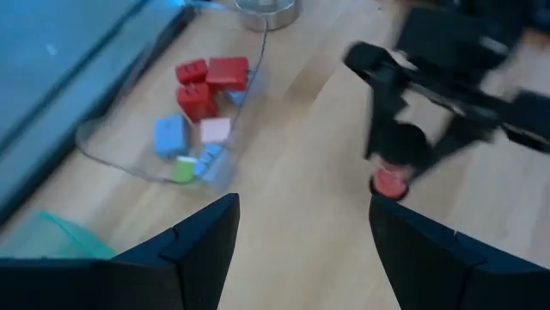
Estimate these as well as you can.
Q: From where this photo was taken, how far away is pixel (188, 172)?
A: About 14.6 in.
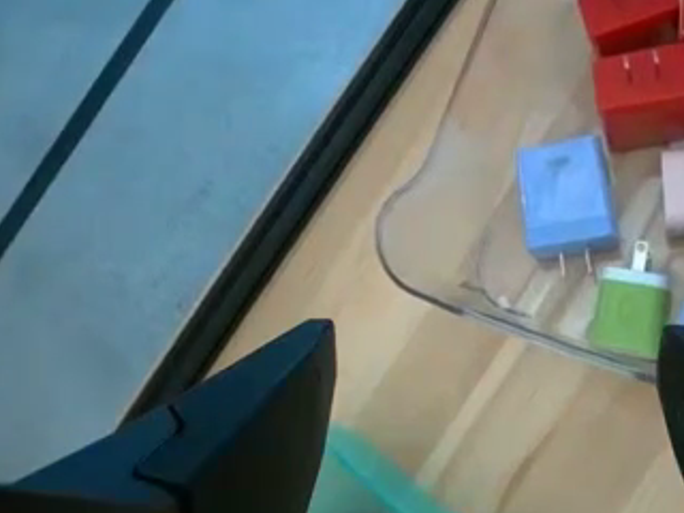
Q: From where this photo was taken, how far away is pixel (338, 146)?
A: About 17.0 in.
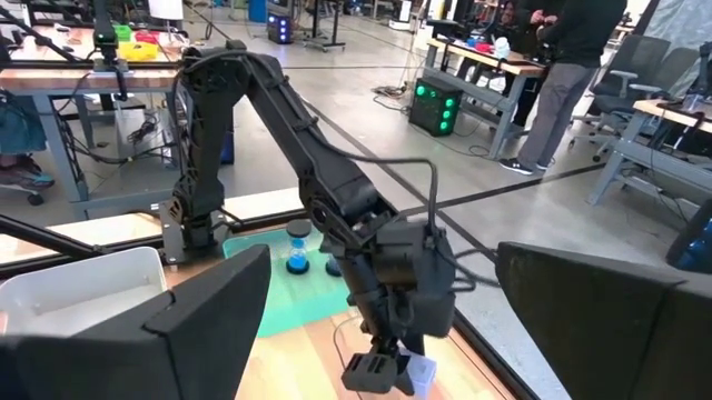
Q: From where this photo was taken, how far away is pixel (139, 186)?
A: About 81.4 in.
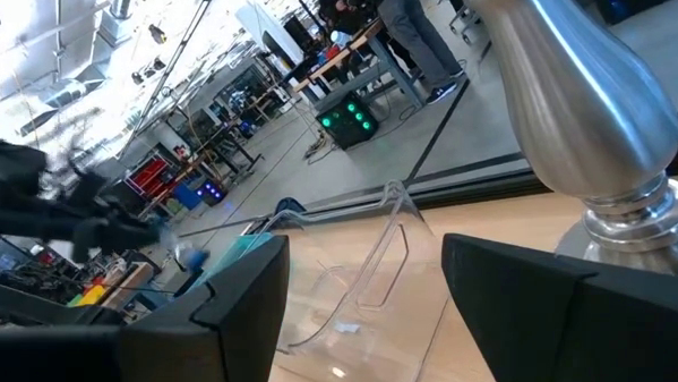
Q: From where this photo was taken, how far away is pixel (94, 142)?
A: About 186.2 in.
